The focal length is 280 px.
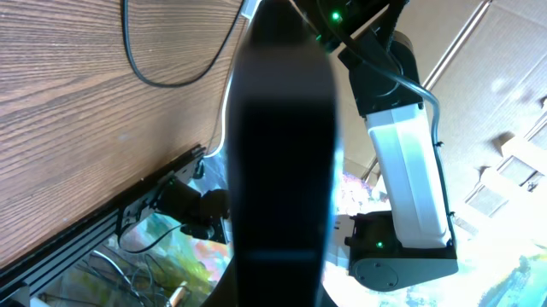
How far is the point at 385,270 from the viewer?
13.57 inches

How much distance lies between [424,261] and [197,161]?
562 mm

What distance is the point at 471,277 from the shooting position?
0.218 feet

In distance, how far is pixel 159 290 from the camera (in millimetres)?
1273

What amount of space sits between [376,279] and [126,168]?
37.8 cm

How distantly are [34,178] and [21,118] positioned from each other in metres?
0.07

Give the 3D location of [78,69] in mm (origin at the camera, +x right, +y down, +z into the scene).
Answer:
(-181, -78, 254)

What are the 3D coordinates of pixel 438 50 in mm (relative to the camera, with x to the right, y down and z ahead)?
(456, -289, 768)

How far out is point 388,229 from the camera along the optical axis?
365 millimetres

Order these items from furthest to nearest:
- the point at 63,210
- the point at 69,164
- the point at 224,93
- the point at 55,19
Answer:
the point at 224,93 > the point at 63,210 > the point at 69,164 > the point at 55,19

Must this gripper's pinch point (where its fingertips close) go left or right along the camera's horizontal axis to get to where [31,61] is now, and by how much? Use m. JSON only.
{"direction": "left", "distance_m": 0.188}

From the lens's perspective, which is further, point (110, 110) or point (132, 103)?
point (132, 103)

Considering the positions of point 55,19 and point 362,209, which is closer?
point 55,19

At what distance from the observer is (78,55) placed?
0.25 meters

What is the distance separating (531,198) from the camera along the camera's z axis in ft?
2.78

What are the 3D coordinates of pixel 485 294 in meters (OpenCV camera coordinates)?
(0.048, 0.032, 0.062)

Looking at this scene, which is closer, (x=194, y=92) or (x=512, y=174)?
(x=194, y=92)

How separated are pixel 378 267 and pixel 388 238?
0.127ft

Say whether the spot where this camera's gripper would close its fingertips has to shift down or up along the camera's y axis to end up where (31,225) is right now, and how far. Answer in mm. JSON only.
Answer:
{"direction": "down", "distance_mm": 43}

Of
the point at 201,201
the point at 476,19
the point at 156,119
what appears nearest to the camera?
the point at 156,119

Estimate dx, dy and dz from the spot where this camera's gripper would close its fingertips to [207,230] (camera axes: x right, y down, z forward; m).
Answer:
(-0.105, 0.088, 0.343)

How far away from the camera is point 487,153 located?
83.2cm

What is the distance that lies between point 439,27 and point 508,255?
796 mm

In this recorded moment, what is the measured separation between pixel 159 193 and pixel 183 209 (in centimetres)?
5.8

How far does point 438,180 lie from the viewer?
0.29 metres

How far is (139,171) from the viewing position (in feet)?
1.46

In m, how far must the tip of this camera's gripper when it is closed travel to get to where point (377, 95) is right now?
0.21
